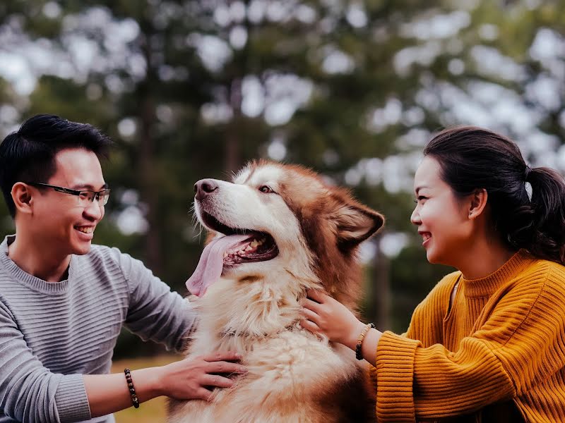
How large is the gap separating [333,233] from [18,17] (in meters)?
13.0

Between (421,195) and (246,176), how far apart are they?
908 millimetres

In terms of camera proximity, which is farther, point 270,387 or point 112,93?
point 112,93

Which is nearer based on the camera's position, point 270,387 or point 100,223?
point 270,387

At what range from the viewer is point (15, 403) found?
261 centimetres

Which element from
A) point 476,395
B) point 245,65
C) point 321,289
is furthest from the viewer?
point 245,65

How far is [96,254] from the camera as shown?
3294 mm

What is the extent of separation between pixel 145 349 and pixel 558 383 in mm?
13775

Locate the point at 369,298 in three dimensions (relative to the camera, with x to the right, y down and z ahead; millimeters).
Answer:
(2422, 2424, 17681)

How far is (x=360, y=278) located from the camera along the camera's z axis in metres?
3.06

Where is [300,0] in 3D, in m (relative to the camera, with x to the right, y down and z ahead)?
(0.39, -4.55, 13.66)

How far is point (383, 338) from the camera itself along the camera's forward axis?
8.38 ft

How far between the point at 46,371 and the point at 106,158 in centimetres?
111

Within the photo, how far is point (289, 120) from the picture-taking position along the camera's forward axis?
44.6 feet

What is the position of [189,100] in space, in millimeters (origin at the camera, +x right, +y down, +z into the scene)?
(-2047, -2451, 13962)

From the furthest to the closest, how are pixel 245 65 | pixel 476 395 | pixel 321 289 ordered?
1. pixel 245 65
2. pixel 321 289
3. pixel 476 395

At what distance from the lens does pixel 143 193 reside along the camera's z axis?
14756 millimetres

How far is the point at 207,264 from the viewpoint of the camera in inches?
112

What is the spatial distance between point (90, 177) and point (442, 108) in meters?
14.8

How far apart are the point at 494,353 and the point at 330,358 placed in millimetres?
683

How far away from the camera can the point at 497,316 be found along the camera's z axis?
2474 mm

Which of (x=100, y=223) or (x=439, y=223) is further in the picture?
(x=100, y=223)

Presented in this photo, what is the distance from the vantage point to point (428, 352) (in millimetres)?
2494
